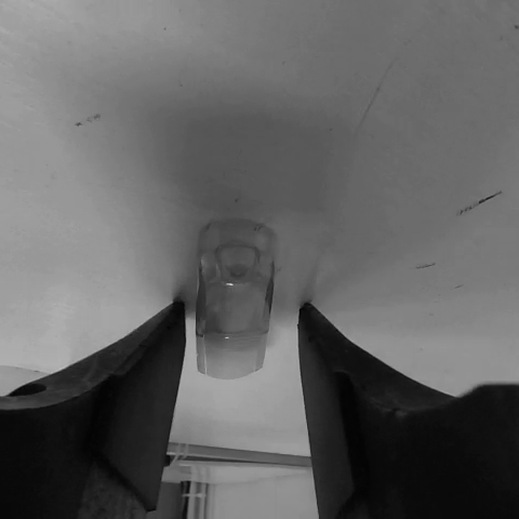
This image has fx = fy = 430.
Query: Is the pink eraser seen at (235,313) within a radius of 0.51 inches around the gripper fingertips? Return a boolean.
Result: False
